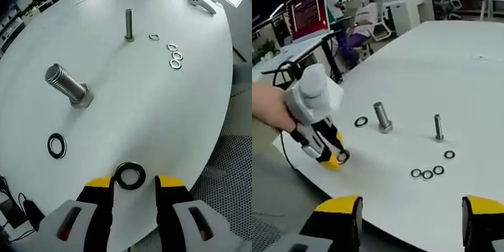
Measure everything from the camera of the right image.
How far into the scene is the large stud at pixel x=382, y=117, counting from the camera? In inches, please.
14.7 in
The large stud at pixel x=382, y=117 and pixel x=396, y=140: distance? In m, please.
0.057 m
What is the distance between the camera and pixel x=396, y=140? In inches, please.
14.4 in
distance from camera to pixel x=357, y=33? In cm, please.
239.5 cm
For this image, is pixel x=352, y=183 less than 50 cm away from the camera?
yep
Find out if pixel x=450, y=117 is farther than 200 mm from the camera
yep
